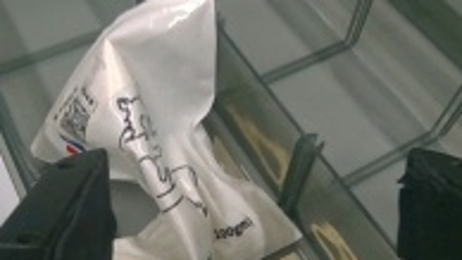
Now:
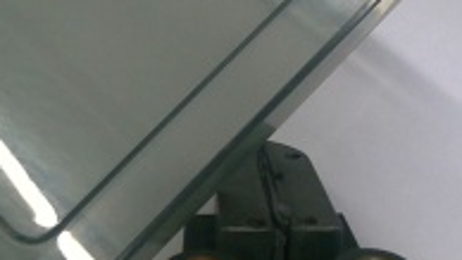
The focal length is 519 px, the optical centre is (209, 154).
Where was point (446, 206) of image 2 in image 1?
out of view
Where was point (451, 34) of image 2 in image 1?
out of view
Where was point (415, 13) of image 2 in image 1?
out of view
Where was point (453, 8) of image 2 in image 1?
out of view
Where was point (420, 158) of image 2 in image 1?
out of view
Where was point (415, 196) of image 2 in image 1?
out of view
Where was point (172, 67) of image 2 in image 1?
out of view
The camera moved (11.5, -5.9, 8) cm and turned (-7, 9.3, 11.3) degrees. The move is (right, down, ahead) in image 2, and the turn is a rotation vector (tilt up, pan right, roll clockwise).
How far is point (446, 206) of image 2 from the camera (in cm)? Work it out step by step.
Match in image 1: out of view, so can't triangulate
Depth by eye ≈ 11.7 cm
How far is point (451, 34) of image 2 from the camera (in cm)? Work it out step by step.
Match in image 1: out of view, so can't triangulate
Depth by eye ≈ 13.9 cm
